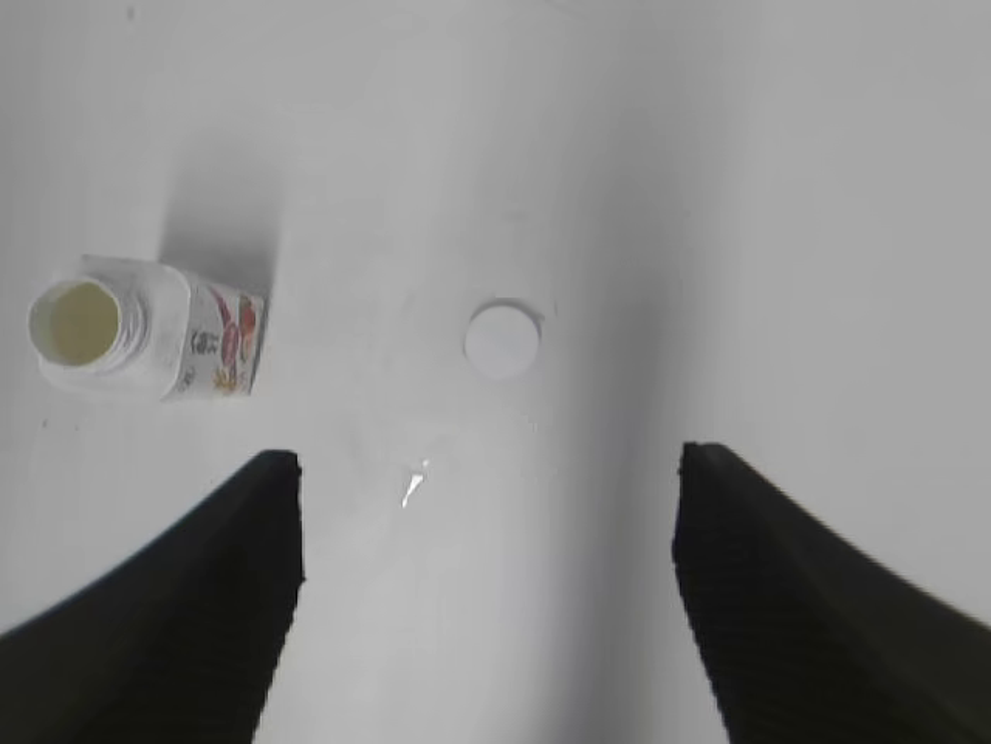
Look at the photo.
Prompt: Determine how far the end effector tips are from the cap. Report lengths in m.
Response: 0.280 m

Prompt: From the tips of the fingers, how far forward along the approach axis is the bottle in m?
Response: 0.176 m

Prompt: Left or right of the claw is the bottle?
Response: left

